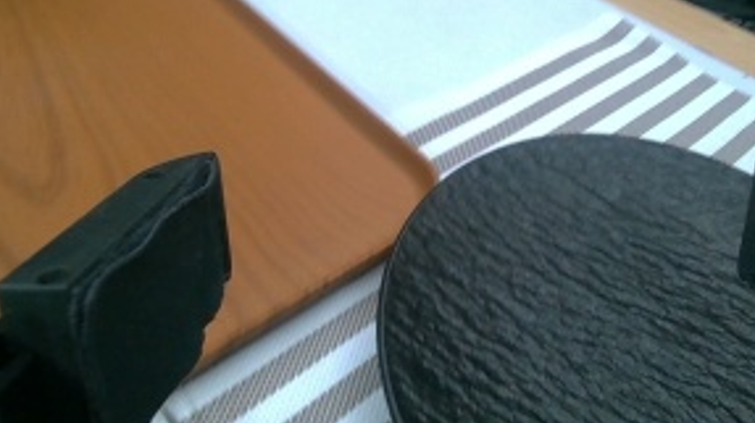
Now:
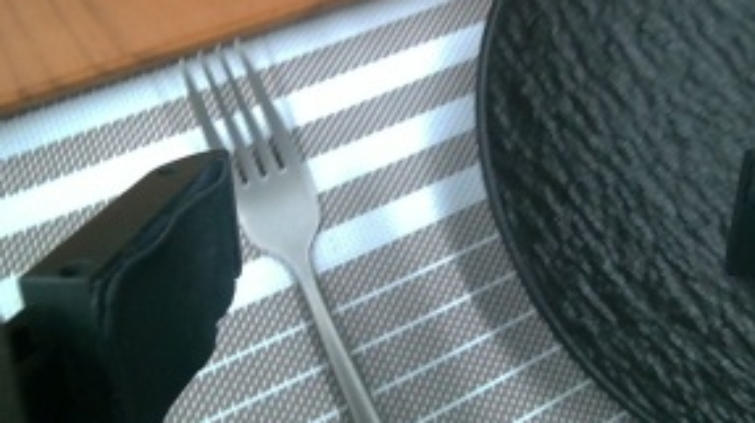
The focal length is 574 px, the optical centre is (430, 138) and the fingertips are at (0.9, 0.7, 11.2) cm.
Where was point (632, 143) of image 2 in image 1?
[537, 383]
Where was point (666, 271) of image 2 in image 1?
out of view
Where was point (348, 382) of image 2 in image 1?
out of view
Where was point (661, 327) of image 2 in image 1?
out of view
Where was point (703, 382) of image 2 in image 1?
out of view
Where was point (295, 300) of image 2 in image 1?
out of view
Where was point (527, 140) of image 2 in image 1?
[439, 409]
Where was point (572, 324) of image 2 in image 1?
out of view
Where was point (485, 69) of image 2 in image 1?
[385, 356]
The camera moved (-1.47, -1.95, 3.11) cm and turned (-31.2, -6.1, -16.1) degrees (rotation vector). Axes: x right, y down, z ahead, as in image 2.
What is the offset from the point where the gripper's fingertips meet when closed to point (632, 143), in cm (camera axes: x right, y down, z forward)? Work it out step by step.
In image 1: (537, 383)
Lens distortion: small
Corrected for the turn = (537, 383) rotated by (31.2, 6.1, 16.1) degrees = (565, 89)
Shift in x = 565 - 632 = -67 px
Pixels from centre = 565 - 430 = 135 px
Depth = (focal length * move right - pixels from centre * move ahead) / shift = (574 * (-1.47) - 135 * 3.11) / (-67) = (-843.78 - 419.85) / (-67) = -1263.63 / (-67) = 18.9 cm
Right of the camera = (x - centre x) * depth / focal length = (632 - 430) * 18.9 / 574 = 6.7 cm
Down from the camera = (y - centre y) * depth / focal length = (143 - 138) * 18.9 / 574 = 0.2 cm
From the fingertips = (right, down, depth) - fingertips = (6.7, 0.2, 18.9) - (0.9, 0.7, 11.2) = (5.8, -0.5, 7.7) cm
Between the fingers? no
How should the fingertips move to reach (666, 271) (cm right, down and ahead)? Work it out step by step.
In image 1: out of view, so can't triangulate
Depth: about 17.5 cm
Right of the camera = (x - centre x) * depth / focal length = (666 - 430) * 17.5 / 574 = 7.2 cm
Down from the camera = (y - centre y) * depth / focal length = (271 - 138) * 17.5 / 574 = 4.1 cm
From the fingertips = (right, down, depth) - fingertips = (7.2, 4.1, 17.5) - (0.9, 0.7, 11.2) = (6.3, 3.4, 6.3) cm
Between the fingers? no
